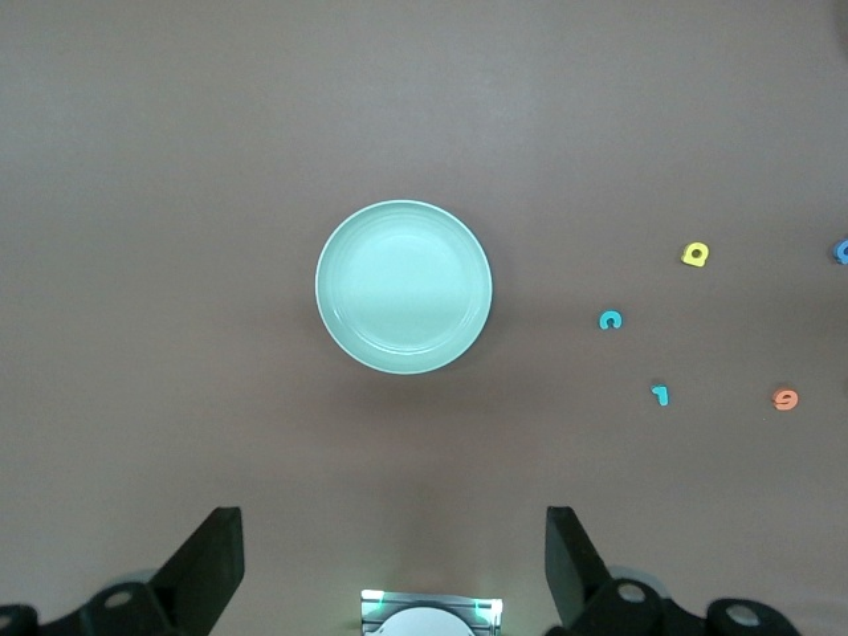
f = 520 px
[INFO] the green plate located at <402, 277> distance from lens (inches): 23.3
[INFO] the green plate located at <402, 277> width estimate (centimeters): 19.6
